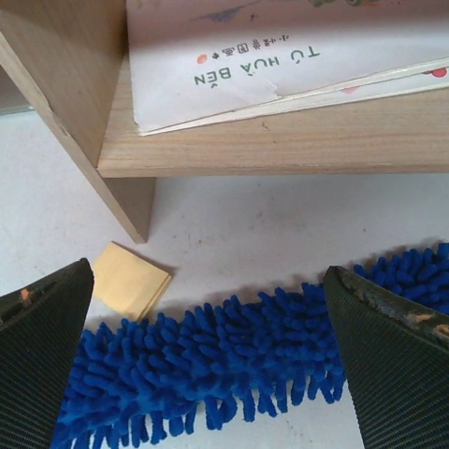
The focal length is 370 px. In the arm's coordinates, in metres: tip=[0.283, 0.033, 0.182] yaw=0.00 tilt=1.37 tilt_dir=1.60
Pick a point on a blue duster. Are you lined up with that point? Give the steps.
Blue duster: pixel (155, 369)
Spot straight below the gripper: (231, 337)
Gap right in the picture ≈ -0.054 m
Gap up in the picture ≈ -0.021 m
Picture right, in the arm's axes = (cos(yaw), sin(yaw)) = (cos(0.00), sin(0.00)) = (1.000, 0.000)
Picture up, in the arm's axes = (-sin(yaw), cos(yaw)) = (0.000, 1.000)
Move = gap right × picture right + gap up × picture up = -0.054 × (1.000, 0.000) + (-0.021) × (0.000, 1.000) = (-0.054, -0.021) m
New position = tip + move = (0.283, 0.033) + (-0.054, -0.021) = (0.229, 0.012) m
Distance to move = √((-0.054)² + (-0.021)²) = 0.058 m
Lined up (within 0.02 m)? 0.058 ≥ 0.02, so no
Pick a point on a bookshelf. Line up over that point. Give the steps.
Bookshelf: pixel (60, 49)
Spot straight below the gripper: (231, 337)
Gap right in the picture ≈ -0.082 m
Gap up in the picture ≈ 0.127 m
Picture right, in the arm's axes = (cos(yaw), sin(yaw)) = (cos(0.00), sin(0.00)) = (1.000, 0.000)
Picture up, in the arm's axes = (-sin(yaw), cos(yaw)) = (0.000, 1.000)
Move = gap right × picture right + gap up × picture up = -0.082 × (1.000, 0.000) + 0.127 × (0.000, 1.000) = (-0.082, 0.127) m
New position = tip + move = (0.283, 0.033) + (-0.082, 0.127) = (0.201, 0.160) m
Distance to move = √((-0.082)² + 0.127²) = 0.151 m
Lined up already (within 0.02 m)? 0.151 ≥ 0.02, so no
